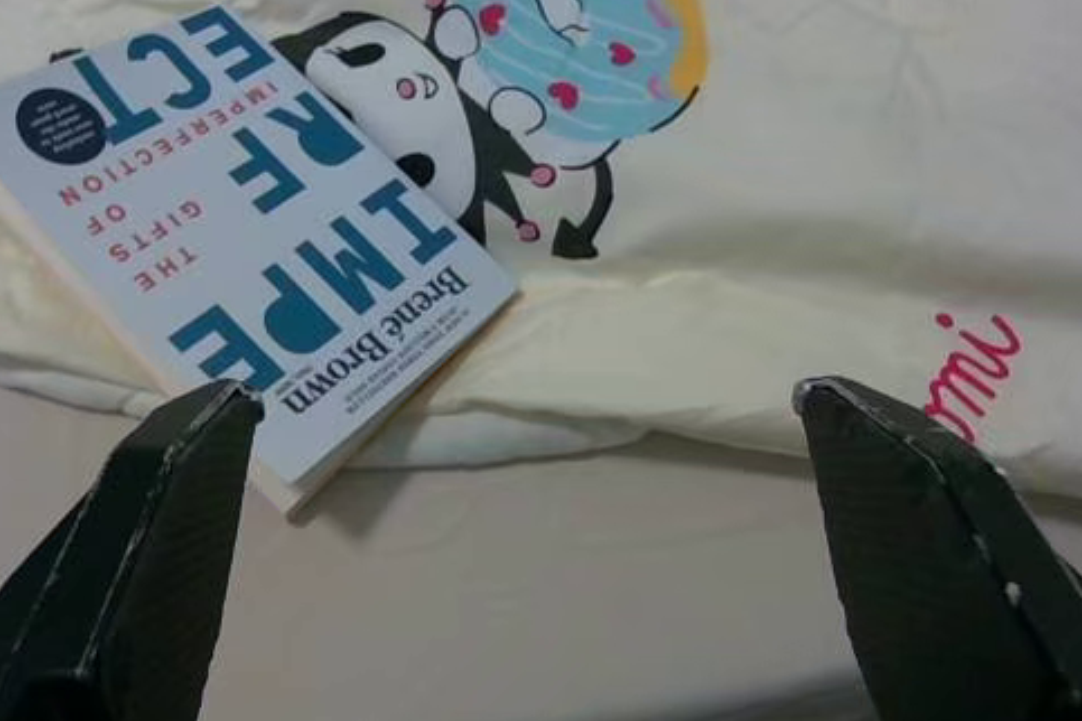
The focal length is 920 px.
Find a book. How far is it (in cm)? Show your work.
Location: (247, 245)
Opposite edges: (66, 59), (402, 400)
Size in the image = √((402 - 66)² + (400 - 59)²) = 479 px
True size ≈ 19.4 cm
Distance from the camera = focal length · true size / size in the image = 920 · 19.4 / 479 = 37.3 cm
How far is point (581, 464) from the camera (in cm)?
38.9
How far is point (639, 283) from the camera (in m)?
0.383
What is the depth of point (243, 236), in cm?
36.5
